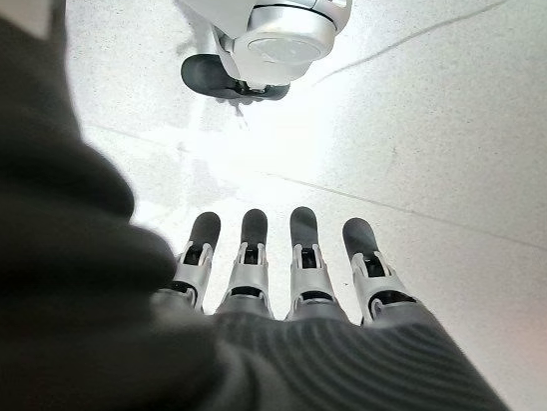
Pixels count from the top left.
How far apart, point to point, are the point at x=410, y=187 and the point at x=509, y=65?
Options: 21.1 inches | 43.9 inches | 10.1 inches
10.1 inches
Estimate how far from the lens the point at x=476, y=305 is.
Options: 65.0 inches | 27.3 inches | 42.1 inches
27.3 inches
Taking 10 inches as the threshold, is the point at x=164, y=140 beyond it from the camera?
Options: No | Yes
Yes
